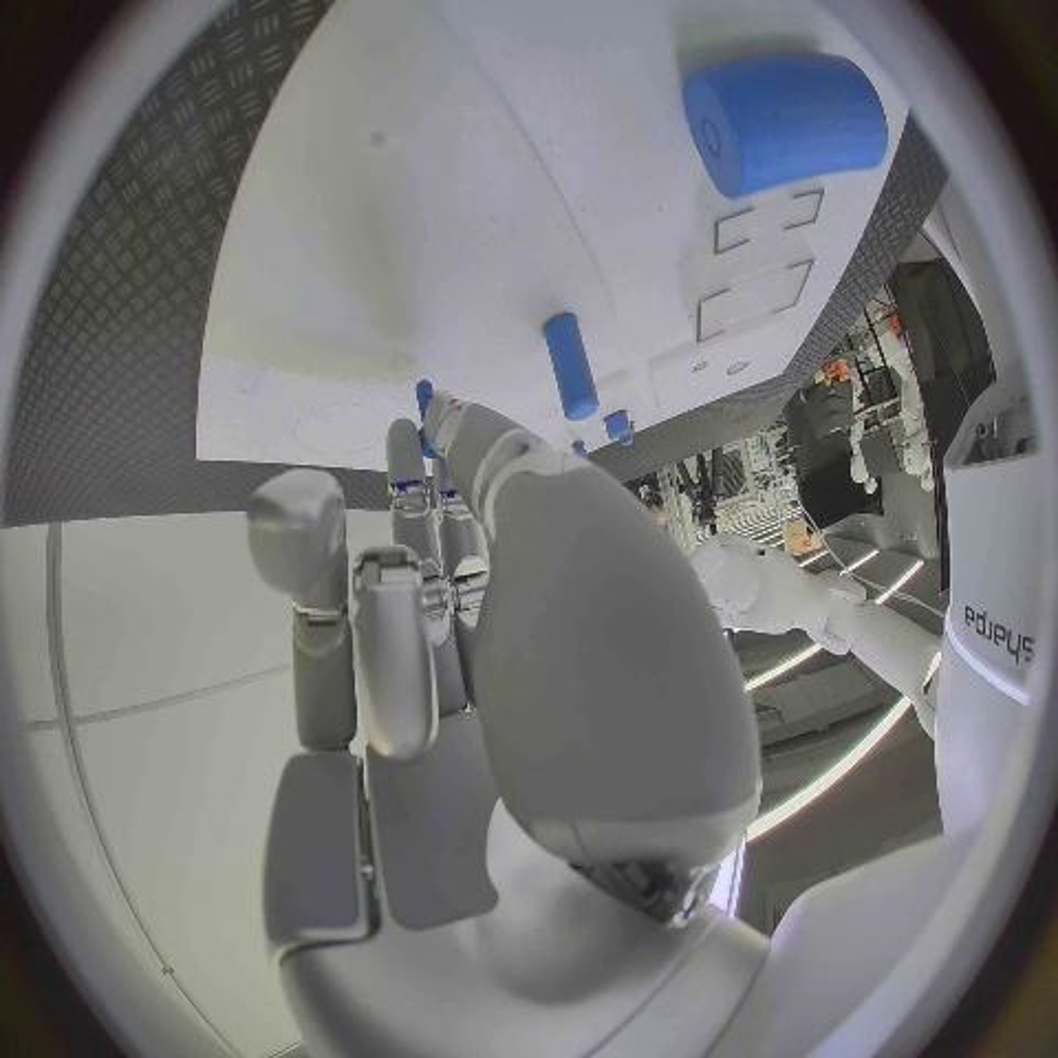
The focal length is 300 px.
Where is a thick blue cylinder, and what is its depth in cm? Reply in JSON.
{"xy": [571, 364], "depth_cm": 12.3}
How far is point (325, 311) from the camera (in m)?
0.092
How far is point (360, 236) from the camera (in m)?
0.071
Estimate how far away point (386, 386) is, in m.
0.153
